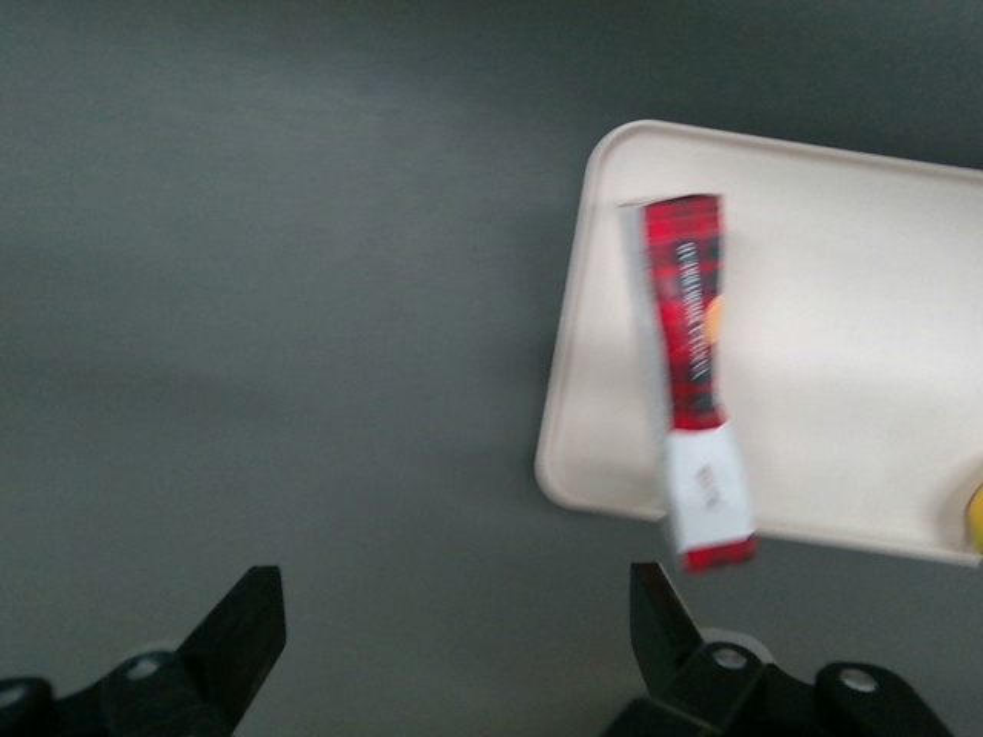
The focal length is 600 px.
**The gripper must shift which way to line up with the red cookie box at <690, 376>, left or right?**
Right, as far as I can tell.

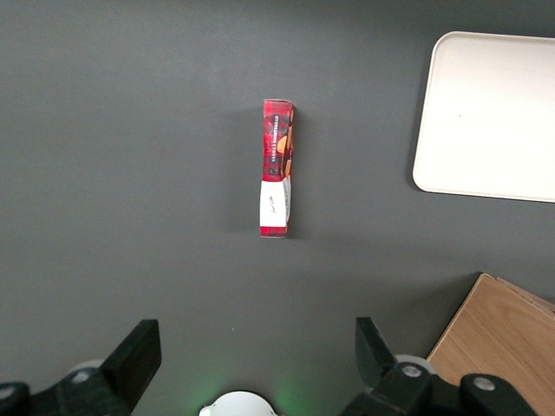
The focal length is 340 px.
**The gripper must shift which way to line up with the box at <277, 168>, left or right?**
Right, as far as I can tell.

